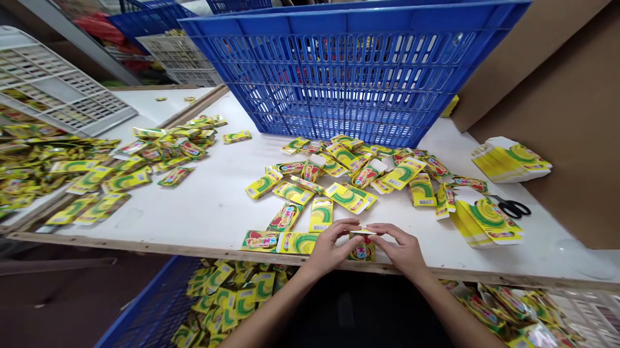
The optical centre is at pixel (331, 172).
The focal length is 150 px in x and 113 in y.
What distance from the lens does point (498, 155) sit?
0.430m

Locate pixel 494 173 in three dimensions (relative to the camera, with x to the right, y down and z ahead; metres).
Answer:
(0.491, 0.003, 0.464)

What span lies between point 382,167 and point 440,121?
1.727 feet

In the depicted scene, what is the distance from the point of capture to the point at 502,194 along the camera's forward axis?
0.437 metres

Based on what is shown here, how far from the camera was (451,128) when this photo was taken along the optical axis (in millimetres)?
660

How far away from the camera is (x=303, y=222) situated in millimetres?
396

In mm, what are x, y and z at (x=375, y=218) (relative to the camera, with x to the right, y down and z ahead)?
(116, 162, 408)

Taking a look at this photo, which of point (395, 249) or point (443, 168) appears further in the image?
point (443, 168)

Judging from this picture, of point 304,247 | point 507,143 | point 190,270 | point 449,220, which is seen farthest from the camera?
point 190,270

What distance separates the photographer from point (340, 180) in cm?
50.4

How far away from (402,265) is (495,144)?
1.703 feet

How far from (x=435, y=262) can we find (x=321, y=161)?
0.414 meters

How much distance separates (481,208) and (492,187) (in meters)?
0.182

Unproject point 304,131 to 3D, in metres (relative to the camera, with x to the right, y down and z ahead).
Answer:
(-0.107, -0.218, 0.618)

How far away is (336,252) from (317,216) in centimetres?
13.6

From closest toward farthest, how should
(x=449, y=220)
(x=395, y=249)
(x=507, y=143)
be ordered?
(x=395, y=249) < (x=449, y=220) < (x=507, y=143)

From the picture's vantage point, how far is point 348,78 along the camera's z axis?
379 mm

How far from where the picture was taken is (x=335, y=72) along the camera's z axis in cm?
37.4

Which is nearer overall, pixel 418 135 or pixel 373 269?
pixel 373 269

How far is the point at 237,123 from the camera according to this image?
0.746 metres

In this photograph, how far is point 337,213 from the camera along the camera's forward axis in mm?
420

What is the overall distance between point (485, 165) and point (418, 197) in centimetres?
28.5

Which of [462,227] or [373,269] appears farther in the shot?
[462,227]
